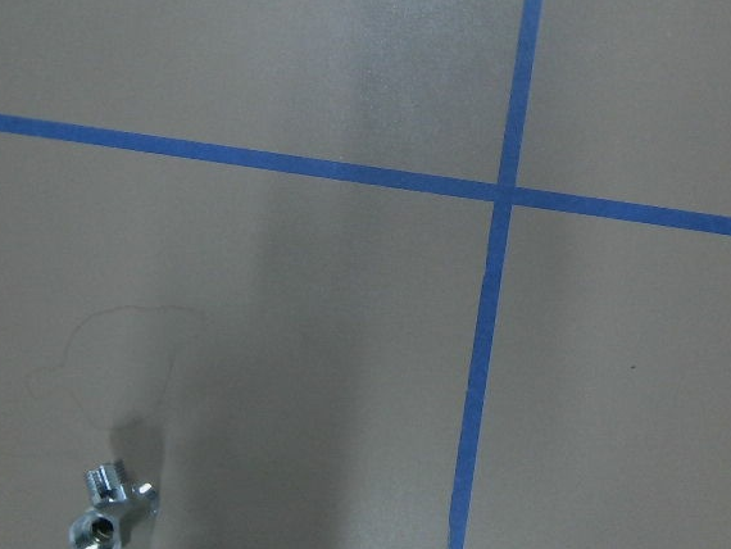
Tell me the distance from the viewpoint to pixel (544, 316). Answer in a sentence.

The estimated depth of pixel (544, 316) from the camera is 12.9 inches.

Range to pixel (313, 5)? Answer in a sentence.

The distance from the camera to pixel (313, 5) comes out to 13.5 inches.

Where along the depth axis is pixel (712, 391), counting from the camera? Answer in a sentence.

Pixel (712, 391) appears at a camera distance of 12.7 inches.

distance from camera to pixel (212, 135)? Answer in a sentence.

Judging by eye, pixel (212, 135) is 13.3 inches from the camera.

